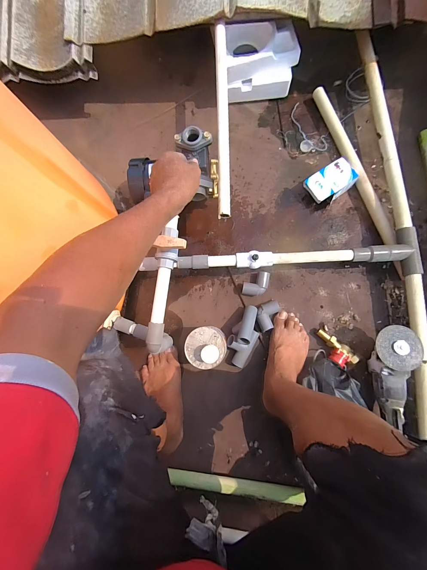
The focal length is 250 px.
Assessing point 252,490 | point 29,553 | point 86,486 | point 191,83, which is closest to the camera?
point 29,553

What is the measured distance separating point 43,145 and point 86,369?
43.7 centimetres

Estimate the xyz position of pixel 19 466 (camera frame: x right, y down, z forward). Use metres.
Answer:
(-0.112, 0.105, 0.142)

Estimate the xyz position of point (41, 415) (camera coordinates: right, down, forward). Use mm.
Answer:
(-114, 87, 163)

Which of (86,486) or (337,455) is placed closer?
(86,486)

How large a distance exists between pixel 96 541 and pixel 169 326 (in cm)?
48.6

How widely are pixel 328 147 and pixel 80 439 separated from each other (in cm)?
87.6

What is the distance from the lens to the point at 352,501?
0.23m

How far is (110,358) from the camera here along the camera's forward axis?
353 mm

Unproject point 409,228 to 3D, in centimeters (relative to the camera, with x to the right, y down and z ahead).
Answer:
(47.4, -13.8, 59.5)

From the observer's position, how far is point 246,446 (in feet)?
2.08

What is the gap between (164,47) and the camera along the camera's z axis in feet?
2.59

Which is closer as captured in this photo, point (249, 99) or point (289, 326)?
point (289, 326)

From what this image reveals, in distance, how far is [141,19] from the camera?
2.083ft

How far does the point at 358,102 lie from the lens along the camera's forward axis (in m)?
0.73

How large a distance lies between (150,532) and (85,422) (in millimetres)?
182

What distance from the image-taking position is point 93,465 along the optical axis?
23.0 centimetres

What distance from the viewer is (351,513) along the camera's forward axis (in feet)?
0.74

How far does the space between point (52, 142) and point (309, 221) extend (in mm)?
656

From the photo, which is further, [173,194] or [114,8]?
[114,8]

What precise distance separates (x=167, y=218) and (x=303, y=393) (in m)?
0.39

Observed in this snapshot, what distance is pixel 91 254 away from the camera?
260 millimetres

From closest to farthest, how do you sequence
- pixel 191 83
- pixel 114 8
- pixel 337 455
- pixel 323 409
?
pixel 337 455 → pixel 323 409 → pixel 114 8 → pixel 191 83
